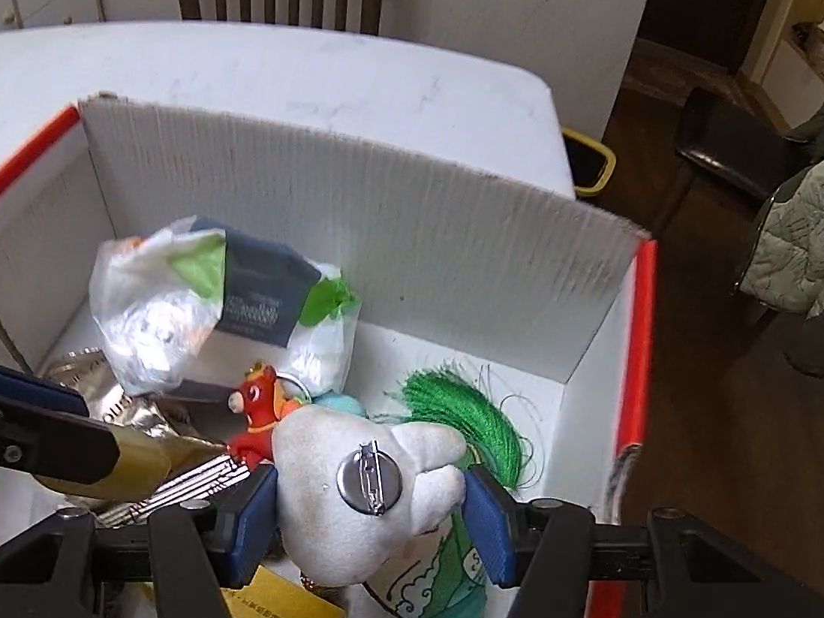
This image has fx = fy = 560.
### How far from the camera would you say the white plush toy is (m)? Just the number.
0.13

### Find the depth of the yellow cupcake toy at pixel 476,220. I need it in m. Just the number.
no yellow cupcake toy in this image

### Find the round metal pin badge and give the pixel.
365,481

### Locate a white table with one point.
302,68

